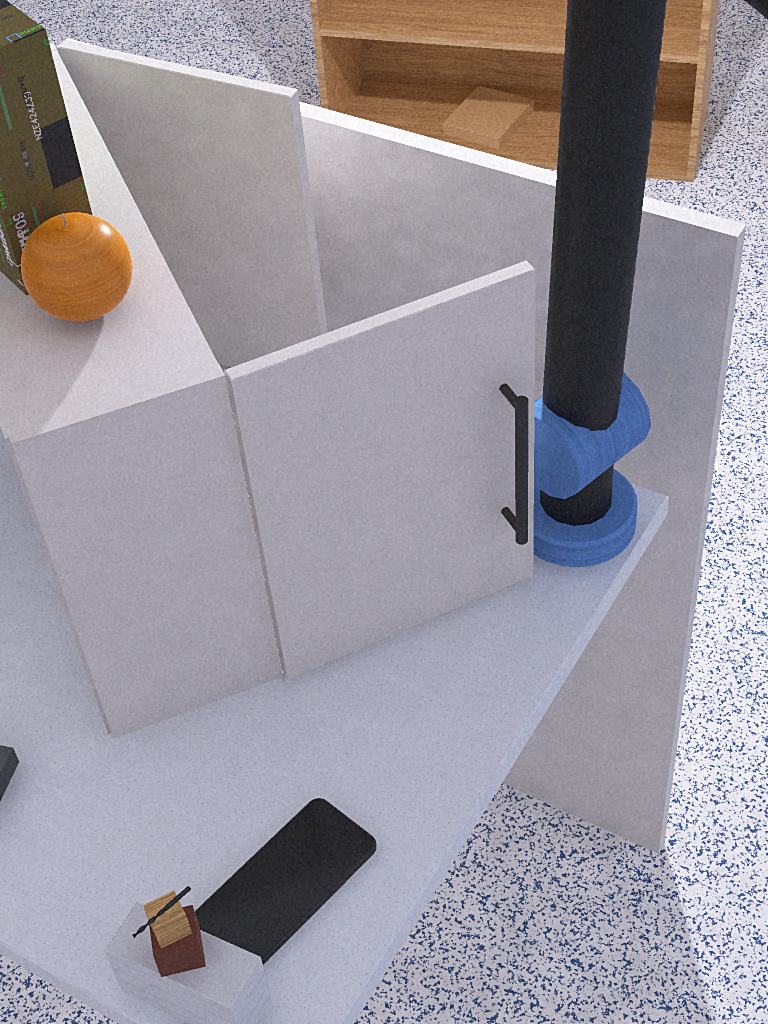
> Depth estimate for point (x=79, y=113), please. (in feet) Round it. Reply in plain English.
Measured from the camera, point (x=79, y=113) is 4 ft away.
> Measure how far point (x=79, y=113) and the phone seen at (x=287, y=880) are from each other. (in feet) Round it. Reply in plain English.
The phone seen at (x=287, y=880) lies at a distance from point (x=79, y=113) of about 2 ft.
> Please identify which of point (x=388, y=522) and the block seen at (x=195, y=990) is nearest the camera. Reply in plain English.
For point (x=388, y=522) versus the block seen at (x=195, y=990), closer to the camera is the block seen at (x=195, y=990).
> Which object, point (x=41, y=815) or the cube seen at (x=169, y=921), has more distance to the camera? Reply in plain English.
For point (x=41, y=815) versus the cube seen at (x=169, y=921), the deeper object is point (x=41, y=815).
> The cube seen at (x=169, y=921) from point (x=671, y=110), distance? (in feet) Round it. Reply in plain English.
distance from the cube seen at (x=169, y=921) to point (x=671, y=110) is roughly 9 ft
> what is distance of the phone seen at (x=287, y=880) to the camera
(in feet) Round it. Reply in plain English.
The camera is separated from the phone seen at (x=287, y=880) by 4 ft.
> For point (x=673, y=349) and point (x=671, y=110), whose distance to the camera is larger? Reply in plain English.
Of point (x=673, y=349) and point (x=671, y=110), the one sitting further away is point (x=671, y=110).
> is the camera less than 20 ft away from point (x=550, y=18)
Yes.
